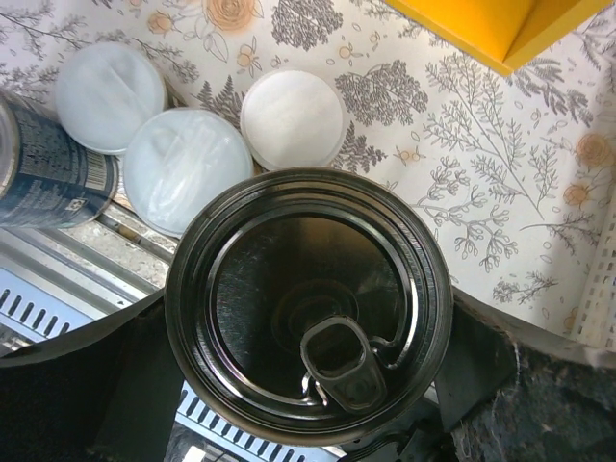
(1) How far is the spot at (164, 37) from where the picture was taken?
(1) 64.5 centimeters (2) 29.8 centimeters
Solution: (2) 29.8 centimeters
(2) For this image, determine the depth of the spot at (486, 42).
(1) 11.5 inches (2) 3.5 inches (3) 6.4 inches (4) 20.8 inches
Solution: (1) 11.5 inches
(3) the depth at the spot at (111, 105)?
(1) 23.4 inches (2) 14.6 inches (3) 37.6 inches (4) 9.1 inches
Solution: (4) 9.1 inches
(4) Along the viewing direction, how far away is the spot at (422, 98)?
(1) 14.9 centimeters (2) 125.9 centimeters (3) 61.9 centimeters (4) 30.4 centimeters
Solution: (4) 30.4 centimeters
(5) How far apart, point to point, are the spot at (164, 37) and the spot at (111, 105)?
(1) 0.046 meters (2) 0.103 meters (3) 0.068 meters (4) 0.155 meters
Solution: (2) 0.103 meters
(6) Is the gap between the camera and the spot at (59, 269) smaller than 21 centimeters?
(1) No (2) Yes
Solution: (1) No
